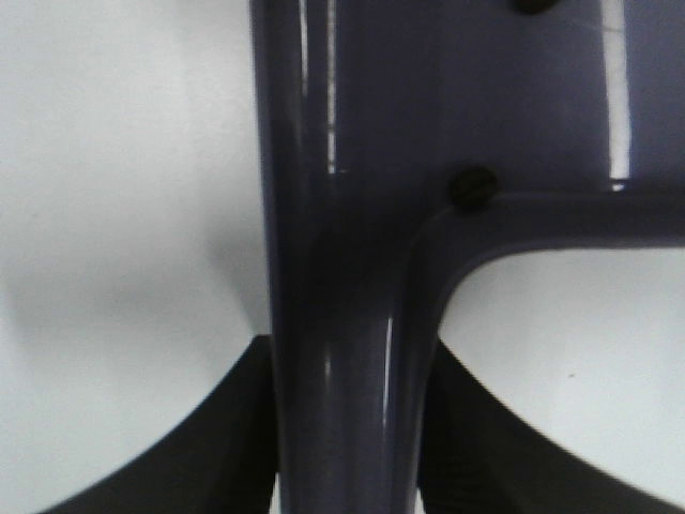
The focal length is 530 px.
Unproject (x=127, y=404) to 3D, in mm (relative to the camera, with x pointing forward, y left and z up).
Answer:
(143, 57, -46)

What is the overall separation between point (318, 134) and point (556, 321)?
84 mm

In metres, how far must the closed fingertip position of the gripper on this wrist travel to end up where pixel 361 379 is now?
0.016

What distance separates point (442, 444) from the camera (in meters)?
0.090

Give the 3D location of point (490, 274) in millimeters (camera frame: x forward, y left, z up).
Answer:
(137, -39, -11)

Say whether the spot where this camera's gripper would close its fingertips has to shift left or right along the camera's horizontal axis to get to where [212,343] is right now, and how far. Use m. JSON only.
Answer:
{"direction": "left", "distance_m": 0.033}

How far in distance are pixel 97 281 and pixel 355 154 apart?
70 millimetres

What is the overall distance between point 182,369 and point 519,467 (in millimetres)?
97

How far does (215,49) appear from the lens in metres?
0.113

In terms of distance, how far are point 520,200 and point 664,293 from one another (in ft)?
0.191

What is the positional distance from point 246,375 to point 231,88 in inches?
2.42

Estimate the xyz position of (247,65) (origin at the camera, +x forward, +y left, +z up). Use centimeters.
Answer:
(11.4, 2.0, 3.6)

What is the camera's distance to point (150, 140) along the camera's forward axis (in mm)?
119

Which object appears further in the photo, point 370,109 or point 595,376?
point 595,376

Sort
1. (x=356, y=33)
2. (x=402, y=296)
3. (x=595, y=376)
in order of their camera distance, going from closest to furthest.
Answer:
(x=356, y=33)
(x=402, y=296)
(x=595, y=376)

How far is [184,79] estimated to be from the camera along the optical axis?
11.5 centimetres

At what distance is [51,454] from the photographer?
14.7 centimetres

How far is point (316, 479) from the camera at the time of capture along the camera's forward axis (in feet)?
0.464

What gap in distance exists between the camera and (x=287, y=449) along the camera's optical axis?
0.451ft

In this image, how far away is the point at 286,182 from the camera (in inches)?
4.59

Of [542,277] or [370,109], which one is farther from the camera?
[542,277]

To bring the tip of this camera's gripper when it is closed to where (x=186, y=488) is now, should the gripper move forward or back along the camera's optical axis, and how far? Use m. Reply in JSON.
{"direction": "back", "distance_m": 0.057}

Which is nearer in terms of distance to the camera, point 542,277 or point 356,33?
point 356,33

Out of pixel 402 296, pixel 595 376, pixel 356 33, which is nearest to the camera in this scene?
pixel 356 33

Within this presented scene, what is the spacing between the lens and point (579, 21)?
0.352ft

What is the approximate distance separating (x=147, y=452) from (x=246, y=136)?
0.070 meters

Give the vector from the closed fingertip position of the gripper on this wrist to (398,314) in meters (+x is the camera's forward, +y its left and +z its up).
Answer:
(0.008, -0.014, 0.012)
